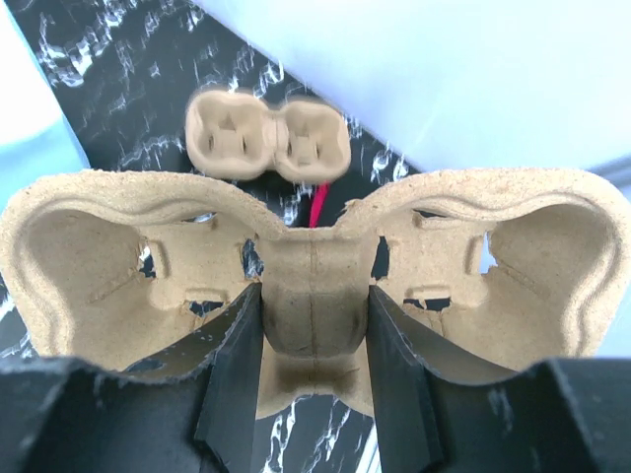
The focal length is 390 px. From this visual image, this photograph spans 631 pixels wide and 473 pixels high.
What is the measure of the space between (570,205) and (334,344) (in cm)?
9.5

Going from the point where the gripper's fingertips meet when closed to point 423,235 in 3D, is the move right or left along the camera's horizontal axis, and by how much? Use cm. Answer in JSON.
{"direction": "right", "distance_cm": 4.7}

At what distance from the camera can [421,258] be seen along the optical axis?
0.17 m

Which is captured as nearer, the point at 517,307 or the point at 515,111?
the point at 517,307

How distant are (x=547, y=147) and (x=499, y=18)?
0.640 ft

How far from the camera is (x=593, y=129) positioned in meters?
0.46

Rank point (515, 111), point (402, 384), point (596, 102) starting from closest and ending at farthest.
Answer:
1. point (402, 384)
2. point (596, 102)
3. point (515, 111)

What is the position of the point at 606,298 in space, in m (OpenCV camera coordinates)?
(0.100, 0.020, 0.132)

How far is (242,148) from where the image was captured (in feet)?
1.68

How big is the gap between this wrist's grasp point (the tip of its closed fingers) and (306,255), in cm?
2.8

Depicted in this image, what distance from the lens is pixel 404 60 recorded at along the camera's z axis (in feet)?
1.62

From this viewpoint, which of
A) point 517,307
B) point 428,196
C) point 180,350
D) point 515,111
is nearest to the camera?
point 180,350

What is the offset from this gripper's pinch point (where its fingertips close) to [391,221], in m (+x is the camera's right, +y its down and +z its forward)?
(0.032, -0.028, 0.013)

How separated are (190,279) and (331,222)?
0.35m

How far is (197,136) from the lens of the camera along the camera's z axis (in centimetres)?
45.6

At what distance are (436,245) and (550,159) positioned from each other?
460 mm

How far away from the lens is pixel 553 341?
0.15 metres

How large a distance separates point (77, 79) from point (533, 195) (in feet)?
1.79

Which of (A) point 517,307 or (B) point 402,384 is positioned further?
(A) point 517,307

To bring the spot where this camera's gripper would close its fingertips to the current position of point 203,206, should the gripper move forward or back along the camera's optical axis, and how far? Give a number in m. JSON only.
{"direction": "back", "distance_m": 0.027}

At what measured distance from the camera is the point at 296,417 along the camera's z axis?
0.51m

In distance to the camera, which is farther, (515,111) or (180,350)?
(515,111)

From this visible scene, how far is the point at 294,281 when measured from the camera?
0.13 metres

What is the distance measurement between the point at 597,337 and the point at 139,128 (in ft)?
1.71

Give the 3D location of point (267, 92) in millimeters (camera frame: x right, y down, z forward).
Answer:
(-78, -224, 581)

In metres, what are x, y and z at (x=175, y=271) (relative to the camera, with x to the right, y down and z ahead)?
(-0.066, 0.014, 0.176)

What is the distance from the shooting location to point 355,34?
49.3cm
